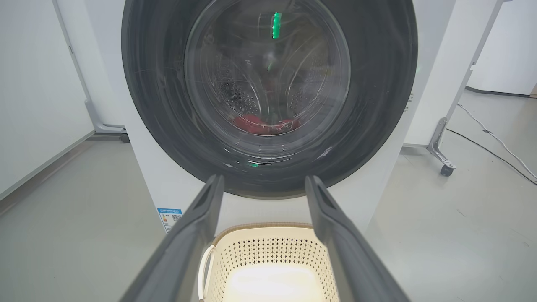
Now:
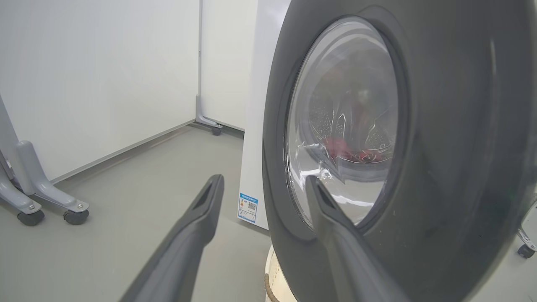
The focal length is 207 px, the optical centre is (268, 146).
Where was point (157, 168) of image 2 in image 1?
[55, 205]
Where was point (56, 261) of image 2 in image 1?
out of view
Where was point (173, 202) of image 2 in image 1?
[82, 243]
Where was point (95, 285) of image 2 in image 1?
out of view
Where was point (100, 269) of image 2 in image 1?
out of view
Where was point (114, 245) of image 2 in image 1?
out of view
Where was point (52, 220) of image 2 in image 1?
out of view
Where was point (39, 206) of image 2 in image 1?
out of view
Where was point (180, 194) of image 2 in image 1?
[90, 229]
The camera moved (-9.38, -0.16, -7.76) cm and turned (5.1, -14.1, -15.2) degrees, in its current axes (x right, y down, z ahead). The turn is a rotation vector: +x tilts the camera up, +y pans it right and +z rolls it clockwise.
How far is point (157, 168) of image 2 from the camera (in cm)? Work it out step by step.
In image 1: (55, 205)
Lens distortion: too large to triangulate
Estimated depth: about 87.4 cm
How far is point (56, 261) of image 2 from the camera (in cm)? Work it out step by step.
In image 1: out of view, so can't triangulate
Estimated depth: about 47.7 cm
